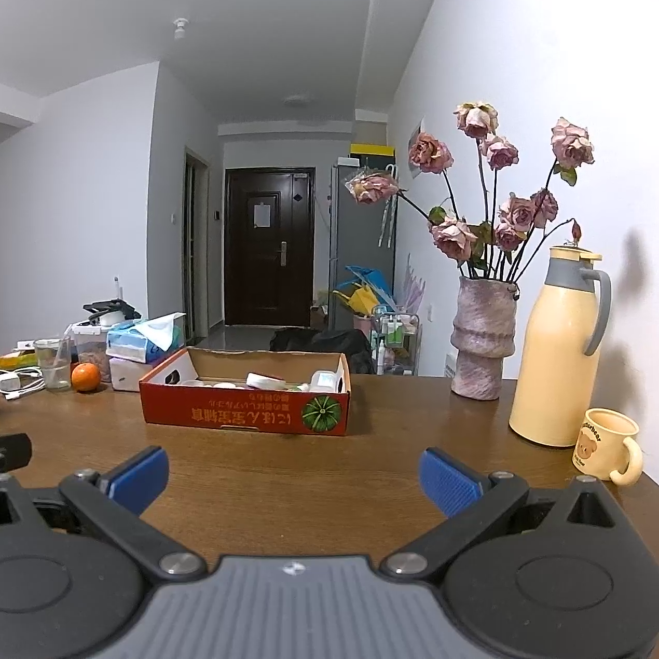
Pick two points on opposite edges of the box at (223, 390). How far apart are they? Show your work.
Physical size ≈ 33.4 cm
Opposite edges: (138, 387), (352, 395)
Apparent size = √((352 - 138)² + (395 - 387)²) = 214 px
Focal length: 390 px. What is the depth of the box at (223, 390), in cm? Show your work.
Depth = focal length × physical size / apparent size = 390 × 33.4 / 214 = 60.9 cm
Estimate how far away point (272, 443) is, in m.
0.557
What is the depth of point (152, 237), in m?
2.922
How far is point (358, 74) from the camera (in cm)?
281.3
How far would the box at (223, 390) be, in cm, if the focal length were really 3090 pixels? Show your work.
Depth = focal length × physical size / apparent size = 3090 × 33.4 / 214 = 482.3 cm
